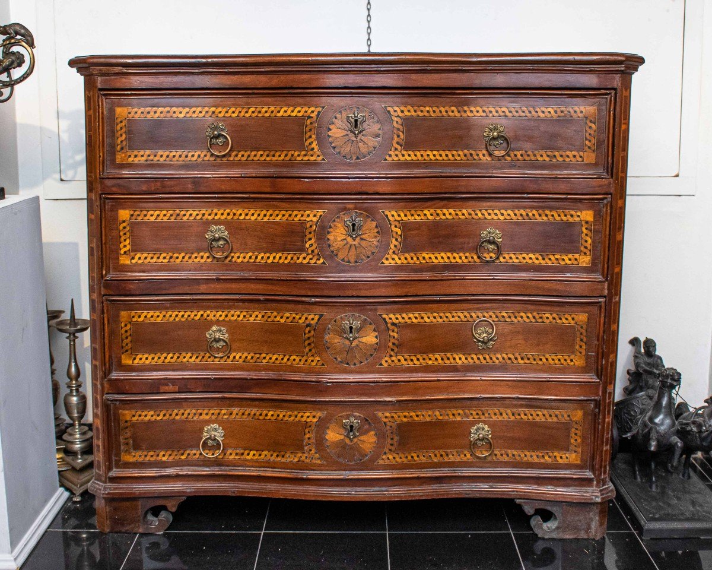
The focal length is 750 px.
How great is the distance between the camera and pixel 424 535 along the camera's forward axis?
2605 millimetres

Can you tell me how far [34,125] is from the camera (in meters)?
3.01

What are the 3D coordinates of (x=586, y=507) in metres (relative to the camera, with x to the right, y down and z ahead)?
(0.78, 0.75, 2.53)

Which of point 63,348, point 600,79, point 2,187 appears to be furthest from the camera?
point 63,348

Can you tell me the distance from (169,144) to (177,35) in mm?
869

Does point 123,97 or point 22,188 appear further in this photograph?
point 22,188

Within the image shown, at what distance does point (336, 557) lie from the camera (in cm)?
247

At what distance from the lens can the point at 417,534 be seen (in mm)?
2611

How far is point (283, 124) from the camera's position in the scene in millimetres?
2270

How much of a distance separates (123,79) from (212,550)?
1545 millimetres

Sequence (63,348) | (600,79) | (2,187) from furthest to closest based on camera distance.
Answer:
1. (63,348)
2. (2,187)
3. (600,79)

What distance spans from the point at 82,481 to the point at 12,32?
1609 mm

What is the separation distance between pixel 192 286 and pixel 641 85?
1.94 meters

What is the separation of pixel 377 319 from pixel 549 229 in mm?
609

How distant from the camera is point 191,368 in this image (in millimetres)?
2439

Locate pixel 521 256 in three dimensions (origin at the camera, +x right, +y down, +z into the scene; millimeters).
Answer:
(522, -91, 2359)

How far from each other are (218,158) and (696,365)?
222 centimetres

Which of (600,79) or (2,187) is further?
(2,187)

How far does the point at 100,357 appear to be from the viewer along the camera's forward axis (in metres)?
2.41

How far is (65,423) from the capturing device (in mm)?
3143

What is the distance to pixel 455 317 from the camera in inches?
94.4

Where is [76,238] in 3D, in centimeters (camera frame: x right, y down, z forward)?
(-116, -19, 311)
